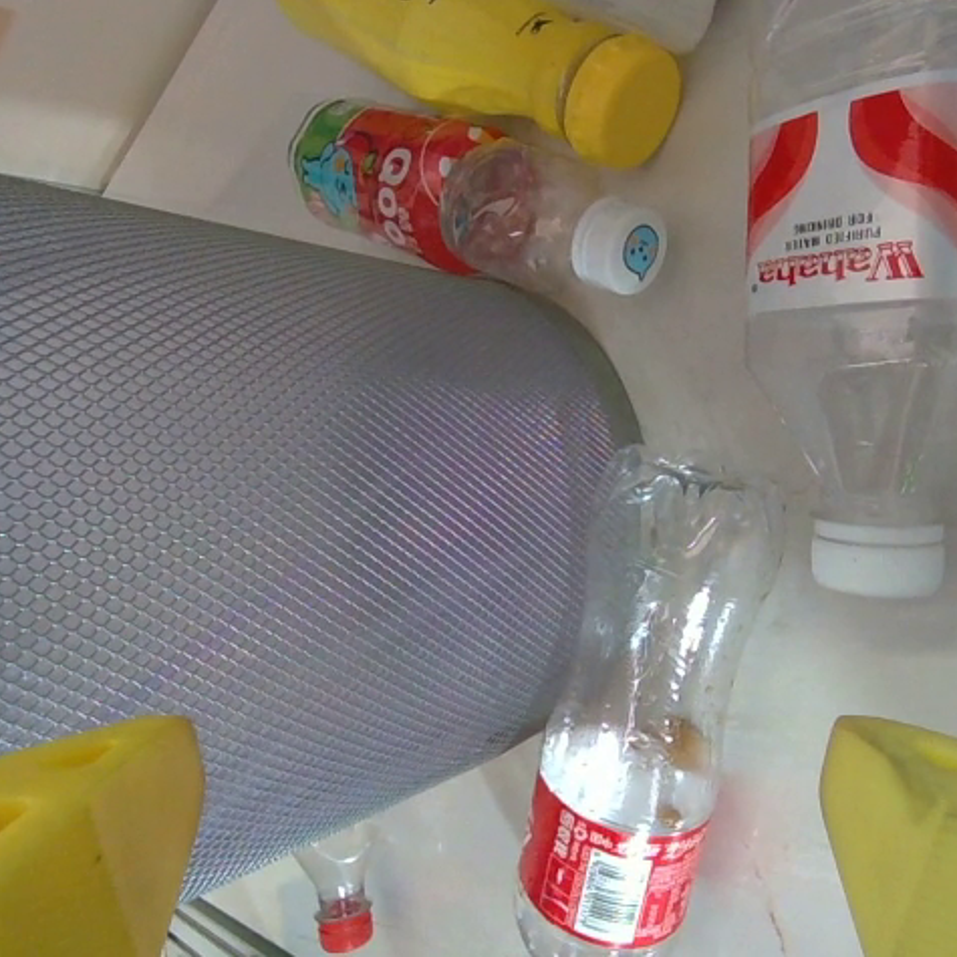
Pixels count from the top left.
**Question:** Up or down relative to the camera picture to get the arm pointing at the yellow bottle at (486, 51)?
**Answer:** Up

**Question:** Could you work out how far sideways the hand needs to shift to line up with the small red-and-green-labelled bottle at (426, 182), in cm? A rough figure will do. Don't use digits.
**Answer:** Three centimetres to the left

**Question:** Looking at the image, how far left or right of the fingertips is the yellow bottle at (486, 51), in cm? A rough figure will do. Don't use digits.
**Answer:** One centimetre to the left

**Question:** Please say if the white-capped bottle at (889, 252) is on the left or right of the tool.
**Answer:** Right

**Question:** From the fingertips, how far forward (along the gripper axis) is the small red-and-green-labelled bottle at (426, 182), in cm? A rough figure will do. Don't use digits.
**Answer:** Twenty-six centimetres

